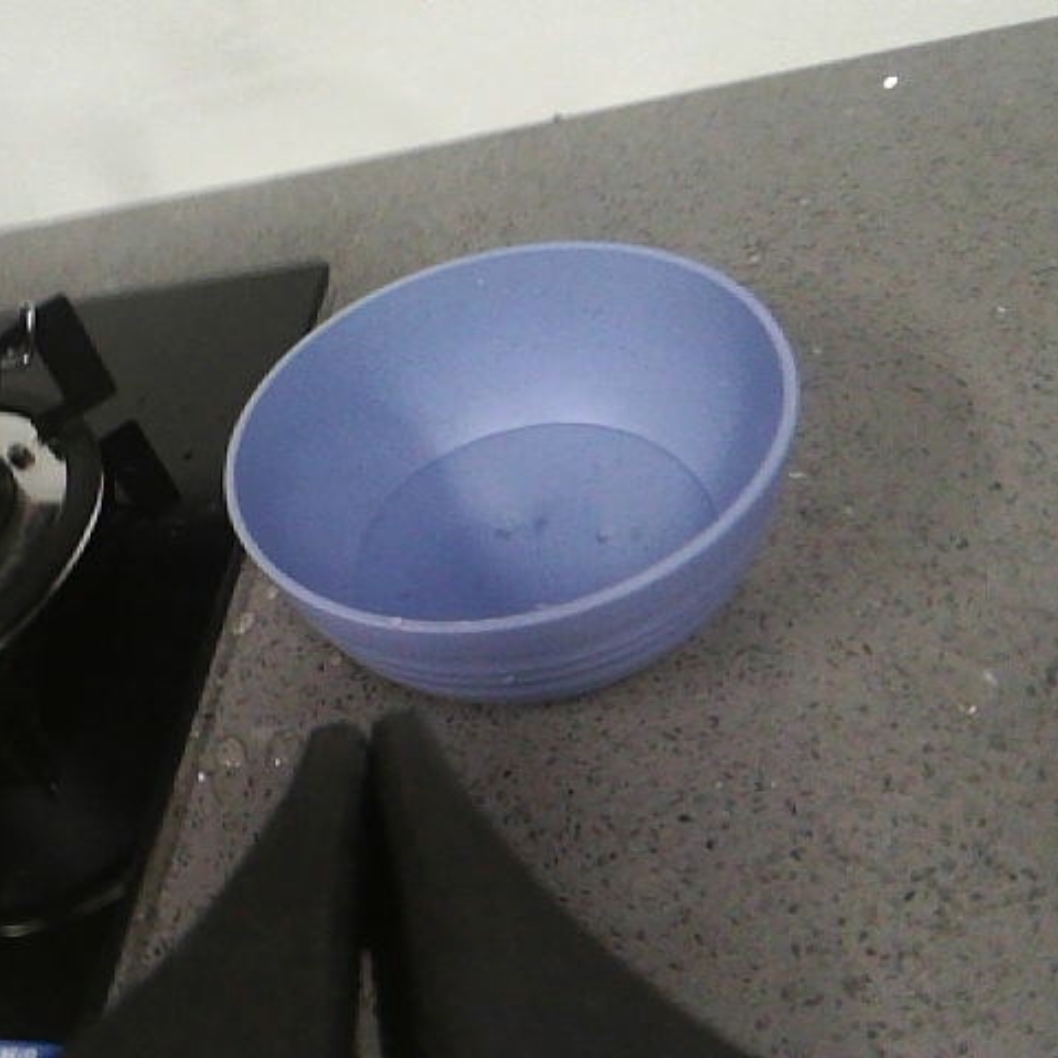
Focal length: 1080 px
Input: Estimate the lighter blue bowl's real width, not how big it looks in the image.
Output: around 14cm
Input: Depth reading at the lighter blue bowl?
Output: around 34cm
